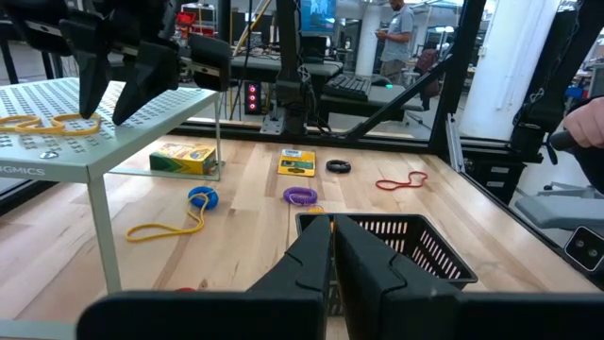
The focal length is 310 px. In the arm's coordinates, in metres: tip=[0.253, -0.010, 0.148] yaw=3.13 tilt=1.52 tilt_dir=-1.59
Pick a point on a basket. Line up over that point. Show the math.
Basket: at (408, 232)
Where the gripper would land: below the image
Offset right in the image ≈ 0.127 m
Offset up in the image ≈ 0.222 m
Image right, in the arm's axes = (cos(yaw), sin(yaw)) = (cos(3.13), sin(3.13)) = (-1.000, 0.012)
Image up, in the arm's axes = (-sin(yaw), cos(yaw)) = (-0.012, -1.000)
Move = offset right × image right + offset up × image up = 0.127 × (-1.000, 0.012) + 0.222 × (-0.012, -1.000) = (-0.130, -0.220) m
Goal = tip + move = (0.253, -0.010) + (-0.130, -0.220) = (0.123, -0.230) m
Distance to move = √((-0.130)² + (-0.220)²) = 0.256 m
Already lined up (within 0.02 m)? 0.256 ≥ 0.02, so no
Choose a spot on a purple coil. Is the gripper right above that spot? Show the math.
Purple coil: at (300, 196)
Where the gripper would land: below the image
Offset right in the image ≈ -0.004 m
Offset up in the image ≈ 0.351 m
Image right, in the arm's axes = (cos(yaw), sin(yaw)) = (cos(3.13), sin(3.13)) = (-1.000, 0.012)
Image up, in the arm's axes = (-sin(yaw), cos(yaw)) = (-0.012, -1.000)
Move = offset right × image right + offset up × image up = -0.004 × (-1.000, 0.012) + 0.351 × (-0.012, -1.000) = (0.000, -0.351) m
Goal = tip + move = (0.253, -0.010) + (0.000, -0.351) = (0.253, -0.361) m
Distance to move = √(0.000² + (-0.351)²) = 0.351 m
Lined up (within 0.02 m)? 0.351 ≥ 0.02, so no
